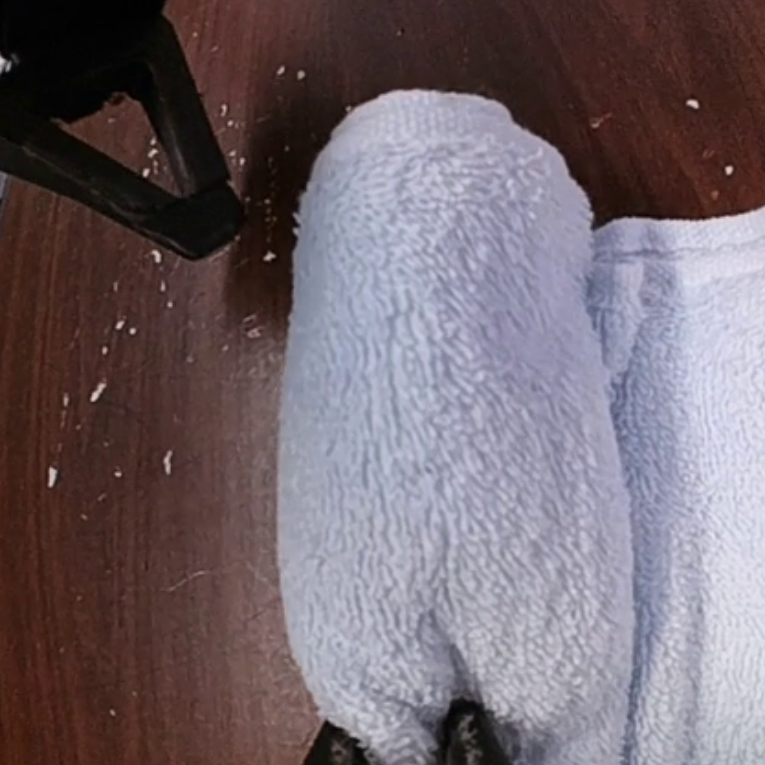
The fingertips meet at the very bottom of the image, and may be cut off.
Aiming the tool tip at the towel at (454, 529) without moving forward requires 1 centimeter to the right and 4 centimeters up.
